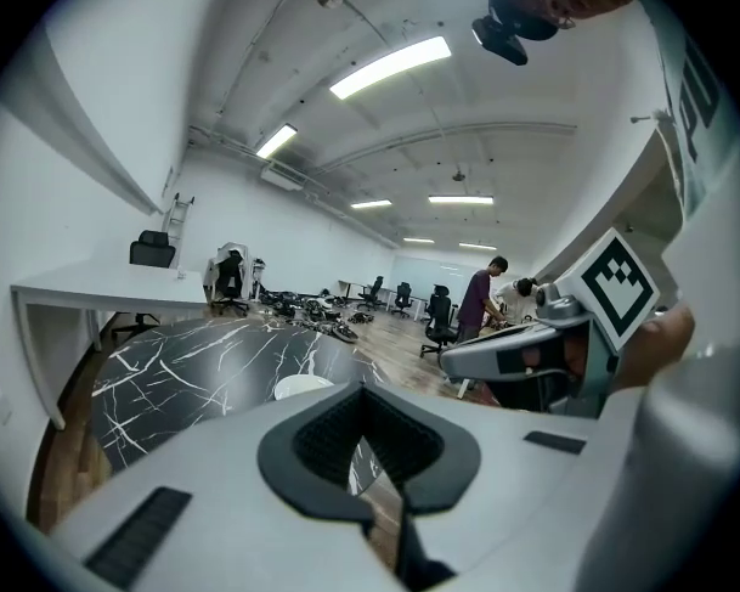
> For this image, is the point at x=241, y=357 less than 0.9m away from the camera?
yes
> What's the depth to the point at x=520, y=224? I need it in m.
around 4.39m
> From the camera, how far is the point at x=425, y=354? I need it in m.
around 2.95m
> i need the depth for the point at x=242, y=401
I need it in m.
around 0.30m
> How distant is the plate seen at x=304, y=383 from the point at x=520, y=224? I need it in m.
around 6.55m
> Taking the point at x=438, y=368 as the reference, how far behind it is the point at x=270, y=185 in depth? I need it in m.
around 1.22m
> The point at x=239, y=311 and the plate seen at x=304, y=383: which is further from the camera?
the point at x=239, y=311
